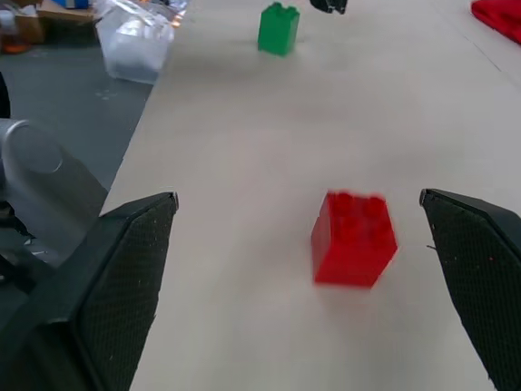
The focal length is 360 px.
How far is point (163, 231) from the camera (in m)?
0.092
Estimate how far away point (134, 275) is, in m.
0.072
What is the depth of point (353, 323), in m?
0.175
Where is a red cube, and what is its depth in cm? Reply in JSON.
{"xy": [353, 238], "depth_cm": 16.2}
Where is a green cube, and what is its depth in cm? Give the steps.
Location: (277, 28)
Edge pixels: (273, 55), (282, 5)
Size in the image = √((282 − 273)² + (55 − 5)²) = 51 px
Real size ≈ 4.8 cm
Depth = focal length × real size / size in the image = 360 × 4.8 / 51 = 33.9 cm
